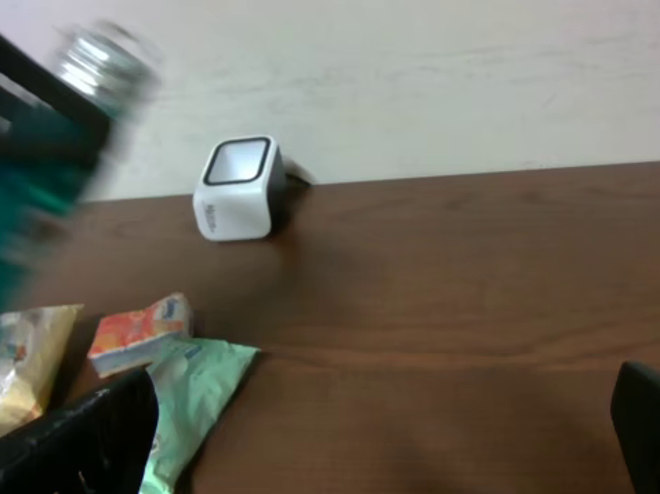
The axial distance from the jaws to the pale green packet is 16.7 cm.
The arm's lateral step to align the jaws with the pale green packet is 12.4 cm to the left.
